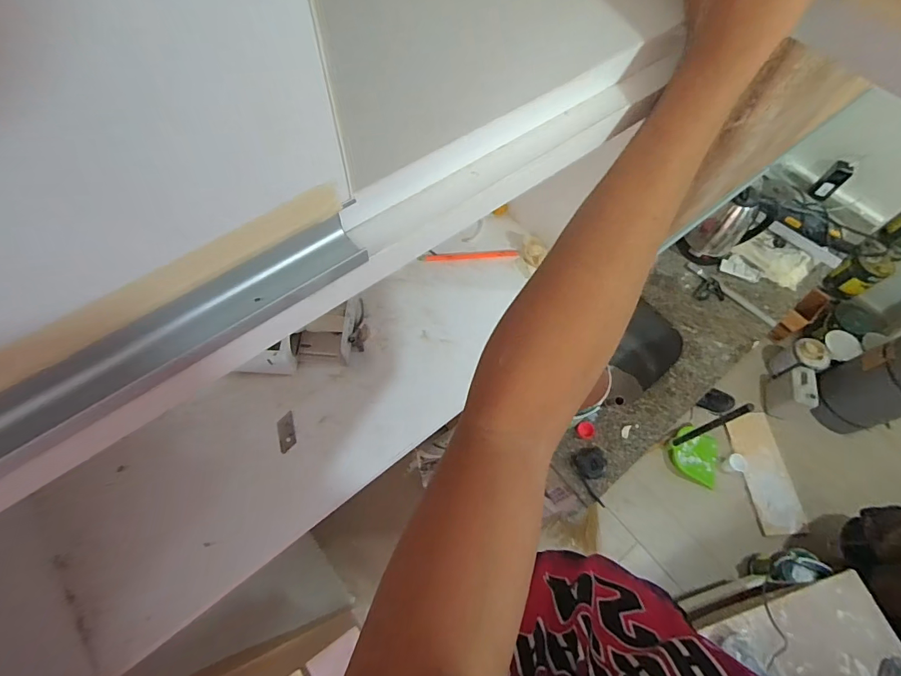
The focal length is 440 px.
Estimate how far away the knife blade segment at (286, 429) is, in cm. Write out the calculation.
Endpoints: (290, 410), (283, 454)
Physical span ≈ 5.0 cm
Span in pixels = √((290 − 283)² + (454 − 410)²) = 45 px
Distance from the camera = focal length × physical span ÷ span in pixels = 440 × 5.0 ÷ 45 = 48.9 cm
